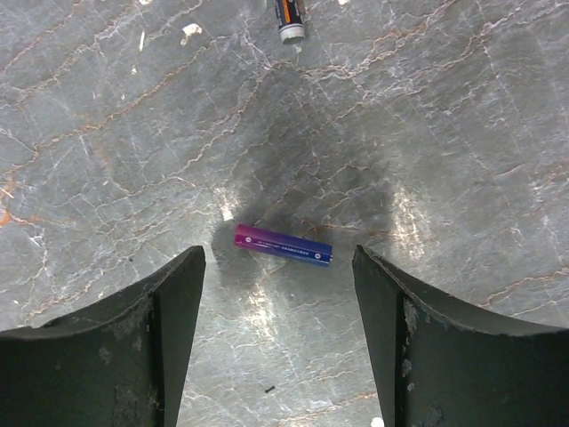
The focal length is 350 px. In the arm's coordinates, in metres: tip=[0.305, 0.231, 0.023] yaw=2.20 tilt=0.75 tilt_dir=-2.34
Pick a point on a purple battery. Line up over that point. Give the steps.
Purple battery: pixel (250, 237)
Where the gripper would land: (279, 254)
Gap right in the image: about -0.012 m
Gap up in the image: about 0.007 m
Image right, in the arm's axes = (cos(yaw), sin(yaw)) = (cos(2.20), sin(2.20)) = (-0.589, 0.808)
Image up, in the arm's axes = (-sin(yaw), cos(yaw)) = (-0.808, -0.589)
Move = gap right * image right + gap up * image up = -0.012 * (-0.589, 0.808) + 0.007 * (-0.808, -0.589) = (0.001, -0.014) m
New position = tip + move = (0.305, 0.231) + (0.001, -0.014) = (0.306, 0.217) m
Length of the move = sqrt(0.001^2 + (-0.014)^2) = 0.014 m
Already lined up (within 0.02 m)? 0.014 < 0.02, so yes
